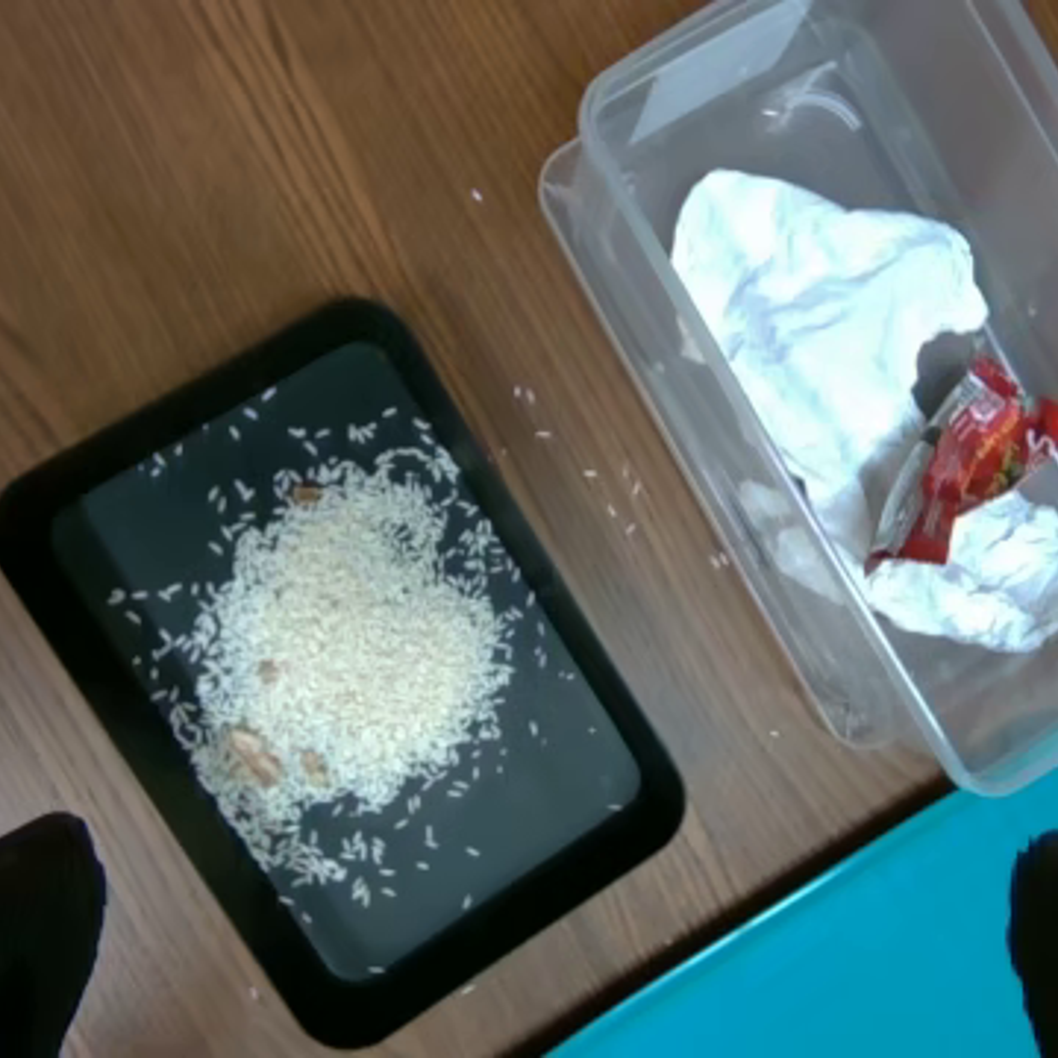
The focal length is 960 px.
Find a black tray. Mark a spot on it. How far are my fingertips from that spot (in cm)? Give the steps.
Where the fingertips would meet: at (555, 871), depth: about 9.5 cm
Black tray: at (104, 524), depth: about 40.8 cm
Ahead = object depth - fingertip depth = 40.8 - 9.5 = 31.3 cm
Right of the fingertips: about -19.7 cm
Down from the fingertips: about -3.8 cm
Distance = sqrt(ahead^2 + right^2 + down^2) = sqrt(31.3^2 + (-19.7)^2 + (-3.8)^2) = 37.2 cm
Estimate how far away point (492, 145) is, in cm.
44.3
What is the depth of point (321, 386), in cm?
42.4
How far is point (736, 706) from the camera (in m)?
0.457
